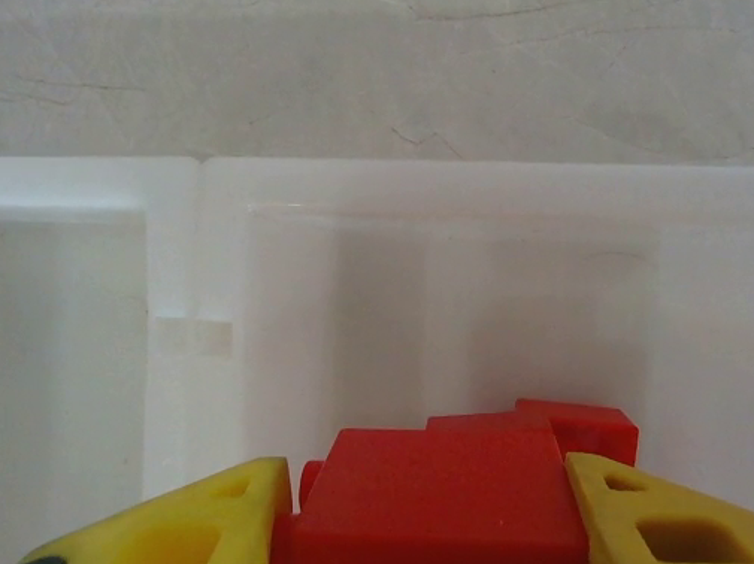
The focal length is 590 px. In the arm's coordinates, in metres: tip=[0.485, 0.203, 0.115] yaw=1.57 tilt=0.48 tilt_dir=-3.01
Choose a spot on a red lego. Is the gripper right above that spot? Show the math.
Red lego: pixel (439, 485)
Spot straight below the gripper: (426, 493)
Error right in the image ≈ 0.002 m
Error up in the image ≈ 0.005 m
Image right, in the arm's axes = (cos(yaw), sin(yaw)) = (cos(1.57), sin(1.57)) = (0.001, 1.000)
Image up, in the arm's axes = (-sin(yaw), cos(yaw)) = (-1.000, 0.001)
Move = error right · image right + error up · image up = 0.002 · (0.001, 1.000) + 0.005 · (-1.000, 0.001) = (-0.005, 0.002) m
Target = tip + move = (0.485, 0.203) + (-0.005, 0.002) = (0.480, 0.205) m
Length of the move = √((-0.005)² + 0.002²) = 0.005 m
Lined up (within 0.02 m)? 0.005 < 0.02, so yes
